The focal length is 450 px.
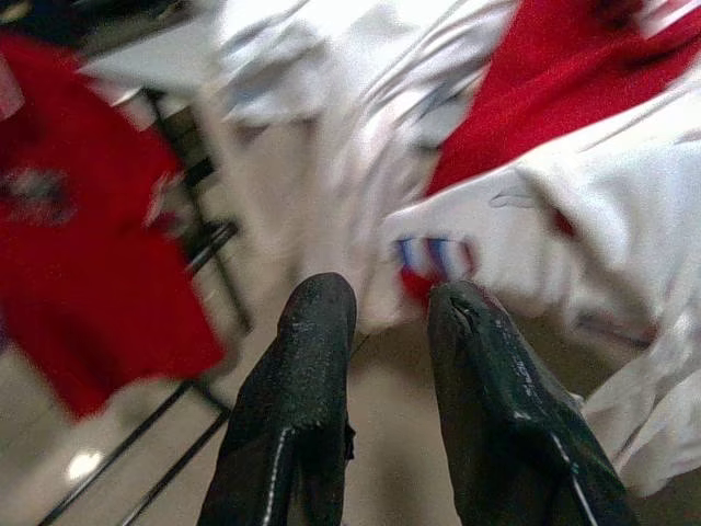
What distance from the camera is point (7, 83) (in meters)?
0.504

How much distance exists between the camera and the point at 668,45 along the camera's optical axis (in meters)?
0.332

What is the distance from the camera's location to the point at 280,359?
0.222ft

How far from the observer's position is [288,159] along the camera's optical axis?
0.537 m

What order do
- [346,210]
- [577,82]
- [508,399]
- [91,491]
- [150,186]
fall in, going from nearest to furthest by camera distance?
1. [508,399]
2. [577,82]
3. [346,210]
4. [150,186]
5. [91,491]

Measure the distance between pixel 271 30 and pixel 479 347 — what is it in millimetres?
443

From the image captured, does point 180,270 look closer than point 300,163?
No

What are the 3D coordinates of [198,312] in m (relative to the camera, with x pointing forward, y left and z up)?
(0.855, 0.299, -0.097)

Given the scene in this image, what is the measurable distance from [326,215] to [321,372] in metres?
0.452

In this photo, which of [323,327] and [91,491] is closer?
[323,327]

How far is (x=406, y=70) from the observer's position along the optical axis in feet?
1.338

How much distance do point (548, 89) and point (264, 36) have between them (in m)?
0.267

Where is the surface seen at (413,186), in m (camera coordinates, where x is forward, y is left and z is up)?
(0.459, -0.061, 0.077)

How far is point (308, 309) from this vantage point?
7.9cm

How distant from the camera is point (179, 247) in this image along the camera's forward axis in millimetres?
752

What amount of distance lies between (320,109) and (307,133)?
5.4 centimetres

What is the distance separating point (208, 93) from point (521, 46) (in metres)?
0.348

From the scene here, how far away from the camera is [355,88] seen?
0.413m

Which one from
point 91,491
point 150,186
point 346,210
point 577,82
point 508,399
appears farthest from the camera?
point 91,491

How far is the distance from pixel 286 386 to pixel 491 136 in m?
0.348

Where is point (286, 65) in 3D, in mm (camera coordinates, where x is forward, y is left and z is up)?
(448, 69, 199)

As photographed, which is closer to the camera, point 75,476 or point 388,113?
point 388,113

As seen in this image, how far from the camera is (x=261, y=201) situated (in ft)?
2.002
